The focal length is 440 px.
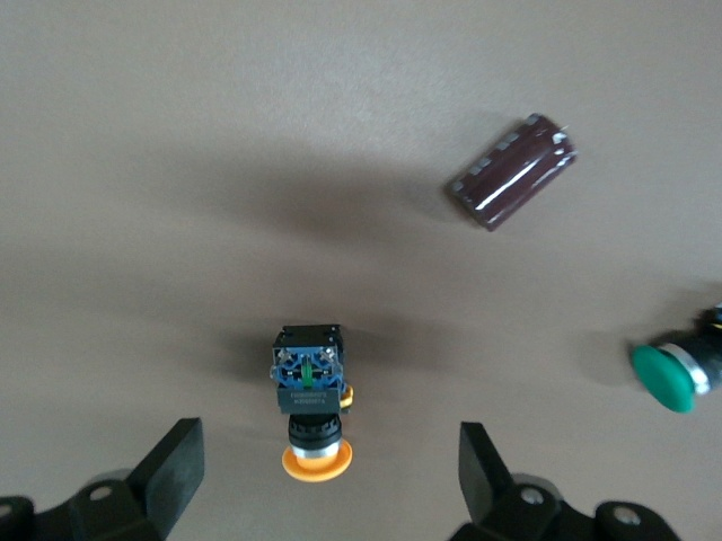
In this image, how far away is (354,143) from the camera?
0.710 ft

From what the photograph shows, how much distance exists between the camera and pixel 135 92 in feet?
0.687

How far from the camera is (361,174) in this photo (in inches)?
8.69

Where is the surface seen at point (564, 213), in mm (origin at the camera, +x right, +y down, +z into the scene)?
(104, -31, 226)

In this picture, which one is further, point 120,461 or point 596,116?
point 120,461

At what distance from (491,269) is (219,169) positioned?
15.1cm

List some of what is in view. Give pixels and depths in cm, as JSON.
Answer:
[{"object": "green-capped switch", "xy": [675, 377], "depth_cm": 22.3}, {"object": "dark maroon ribbed cylinder", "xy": [509, 173], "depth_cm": 19.6}, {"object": "yellow button", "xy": [313, 406], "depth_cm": 22.4}]

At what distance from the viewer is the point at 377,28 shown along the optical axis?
202 mm

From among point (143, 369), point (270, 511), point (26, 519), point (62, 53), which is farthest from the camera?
point (270, 511)

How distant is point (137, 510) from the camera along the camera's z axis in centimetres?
10.3

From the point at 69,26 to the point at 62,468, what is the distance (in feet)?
0.825

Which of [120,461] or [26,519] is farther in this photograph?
[120,461]

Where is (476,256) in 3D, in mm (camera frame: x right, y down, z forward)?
(60, -8, 232)

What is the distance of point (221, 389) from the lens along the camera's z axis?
0.835 ft

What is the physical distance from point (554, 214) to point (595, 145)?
3.8 cm

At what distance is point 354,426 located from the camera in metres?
0.262

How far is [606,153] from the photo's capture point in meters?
0.218

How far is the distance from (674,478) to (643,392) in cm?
6.8
